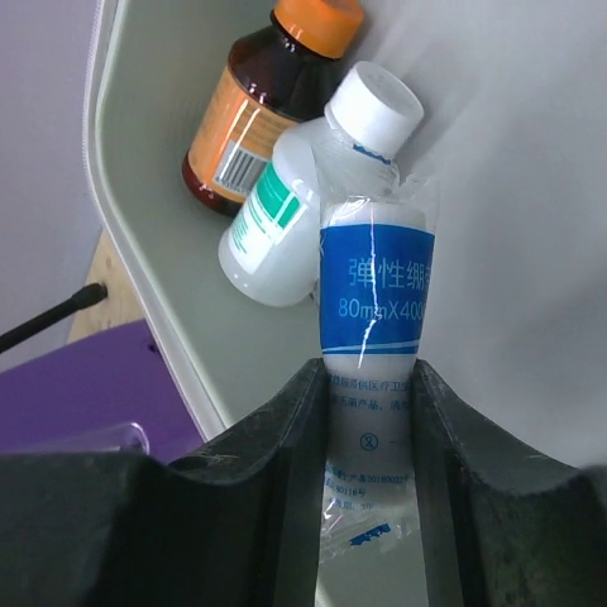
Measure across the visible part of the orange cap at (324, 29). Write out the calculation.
Actual size ≈ 2.6 cm
Edge pixels: (285, 29), (357, 29)
Apparent size = 357 - 285 = 72 px
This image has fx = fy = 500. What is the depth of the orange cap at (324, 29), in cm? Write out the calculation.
Distance from the camera = focal length × actual size / apparent size = 500 × 2.6 / 72 = 18.1 cm
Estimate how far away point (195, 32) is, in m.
0.19
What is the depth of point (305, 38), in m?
0.18
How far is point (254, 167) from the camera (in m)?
0.21
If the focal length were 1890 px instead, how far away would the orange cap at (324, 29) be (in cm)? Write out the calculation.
Distance from the camera = focal length × actual size / apparent size = 1890 × 2.6 / 72 = 68.2 cm
